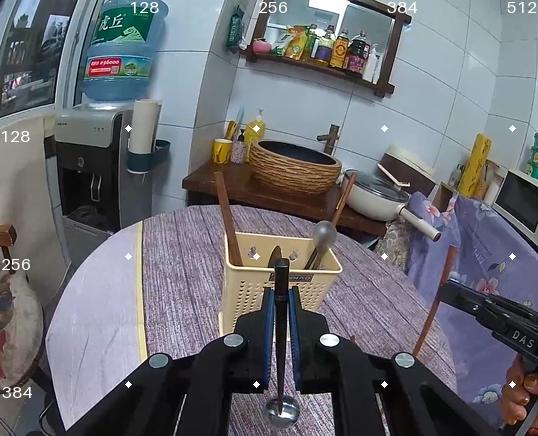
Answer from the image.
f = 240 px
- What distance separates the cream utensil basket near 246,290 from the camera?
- Around 10.7 inches.
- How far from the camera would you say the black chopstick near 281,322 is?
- The depth is 4.5 inches.
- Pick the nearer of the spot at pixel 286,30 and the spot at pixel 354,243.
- It's the spot at pixel 354,243.
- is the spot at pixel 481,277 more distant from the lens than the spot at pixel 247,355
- Yep
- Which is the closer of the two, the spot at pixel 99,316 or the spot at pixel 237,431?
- The spot at pixel 237,431.
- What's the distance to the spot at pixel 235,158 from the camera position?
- 44.4 inches.
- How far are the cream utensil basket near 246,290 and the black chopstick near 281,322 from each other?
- ~6.4 inches
